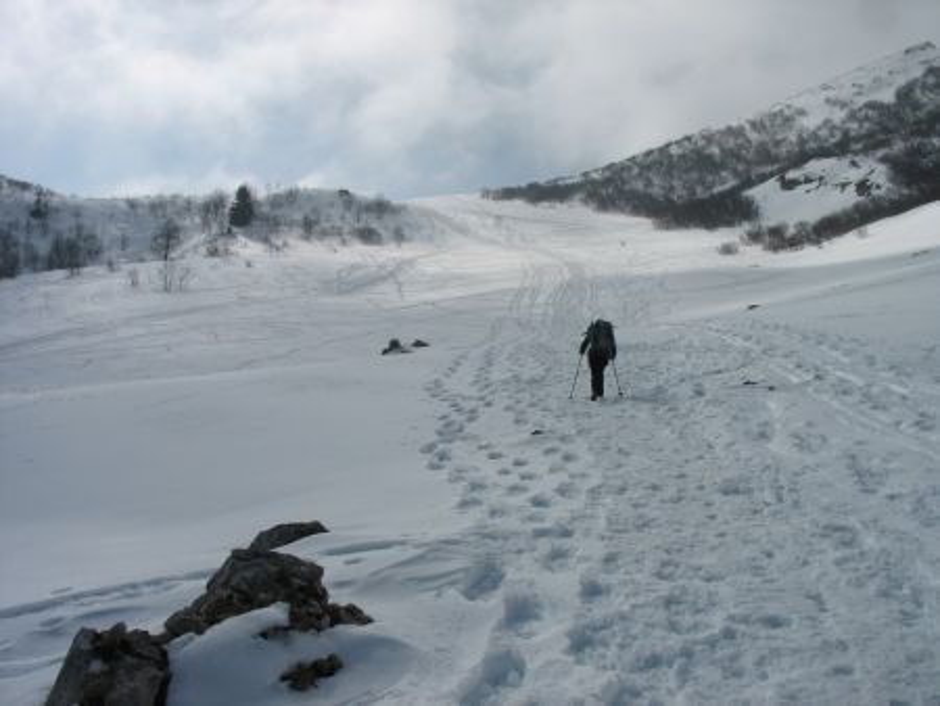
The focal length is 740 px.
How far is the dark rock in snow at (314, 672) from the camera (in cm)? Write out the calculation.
Edges: (284, 684), (339, 656)
Physical span ~ 36.4 cm
Span in the image = sqrt((339 - 284)**2 + (684 - 656)**2) = 62 px
Depth = focal length * physical span / span in the image = 740 * 36.4 / 62 = 434.5 cm
